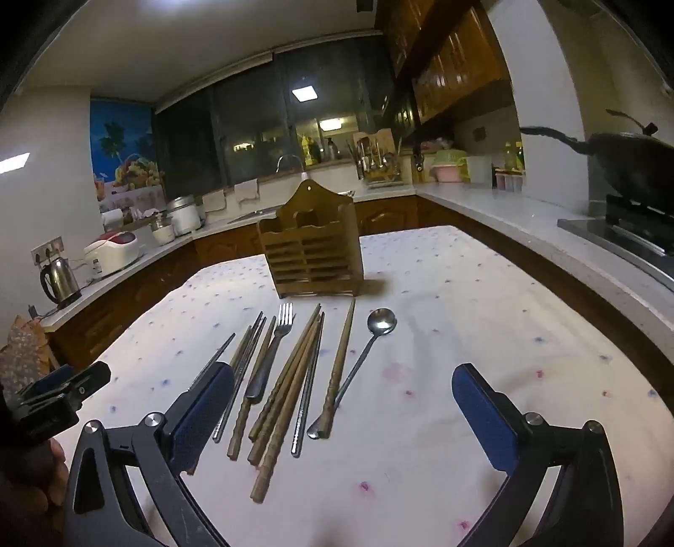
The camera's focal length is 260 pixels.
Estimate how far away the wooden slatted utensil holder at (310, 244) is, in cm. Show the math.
Physical span ≈ 15.4 cm
Edges: (262, 247), (358, 233)
Apparent span = √((358 - 262)² + (247 - 233)²) = 97 px
Distance from the camera = focal length × physical span / apparent span = 260 × 15.4 / 97 = 41.3 cm
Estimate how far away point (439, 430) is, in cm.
18.0
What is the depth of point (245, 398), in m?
0.244
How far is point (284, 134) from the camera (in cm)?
185.4
